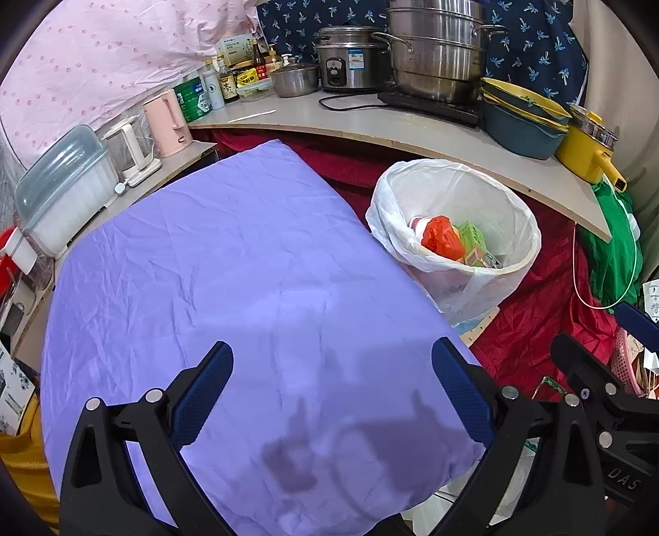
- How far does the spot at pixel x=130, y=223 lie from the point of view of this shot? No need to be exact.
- 42 centimeters
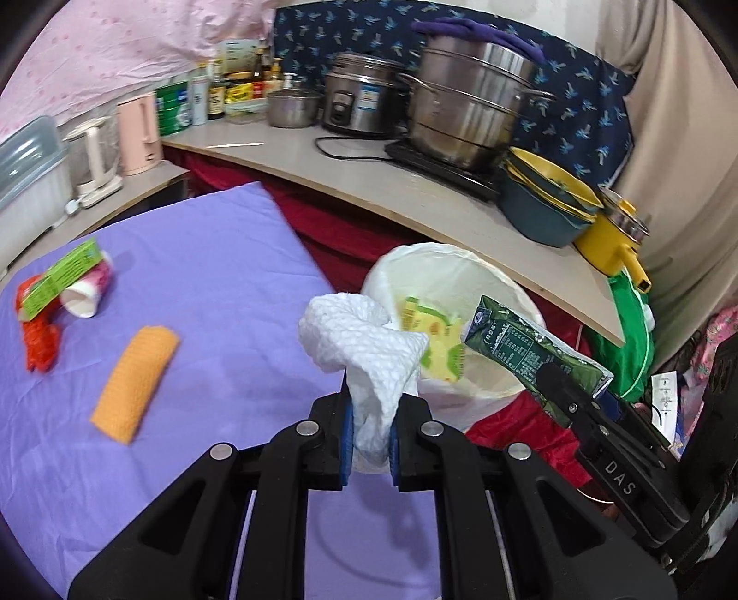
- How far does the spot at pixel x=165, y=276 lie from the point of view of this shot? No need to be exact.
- 31 centimeters
